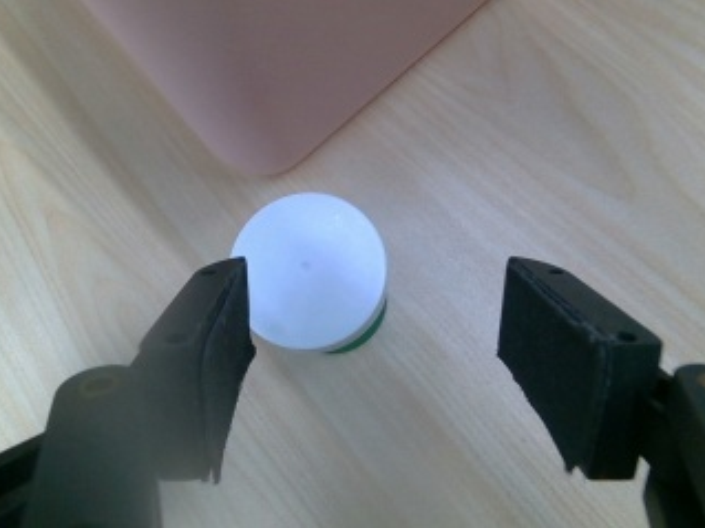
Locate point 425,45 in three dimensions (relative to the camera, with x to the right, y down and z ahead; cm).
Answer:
(2.9, -8.6, 19.0)

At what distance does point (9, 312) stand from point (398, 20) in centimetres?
19.2

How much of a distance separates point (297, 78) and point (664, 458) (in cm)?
17.3

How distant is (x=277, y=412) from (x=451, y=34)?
0.160m

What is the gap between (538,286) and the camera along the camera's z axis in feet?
0.289

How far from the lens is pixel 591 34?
0.188 meters

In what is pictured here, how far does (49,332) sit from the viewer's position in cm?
17.9

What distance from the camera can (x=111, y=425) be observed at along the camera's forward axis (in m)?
0.059

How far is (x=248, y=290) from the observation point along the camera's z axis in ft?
0.393

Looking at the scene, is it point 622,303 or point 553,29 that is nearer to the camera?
point 622,303

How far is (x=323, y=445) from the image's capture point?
0.164 m

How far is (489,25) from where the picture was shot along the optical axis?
19.2 cm

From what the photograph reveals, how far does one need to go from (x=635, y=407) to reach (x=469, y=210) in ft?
0.370

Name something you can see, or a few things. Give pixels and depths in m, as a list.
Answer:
- bottle (308, 268): 0.119 m

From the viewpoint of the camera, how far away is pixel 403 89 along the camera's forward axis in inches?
7.43

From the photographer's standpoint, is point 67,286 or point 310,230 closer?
point 310,230

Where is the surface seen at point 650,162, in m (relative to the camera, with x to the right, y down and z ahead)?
(0.107, -0.036, 0.175)

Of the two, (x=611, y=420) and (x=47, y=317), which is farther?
(x=47, y=317)
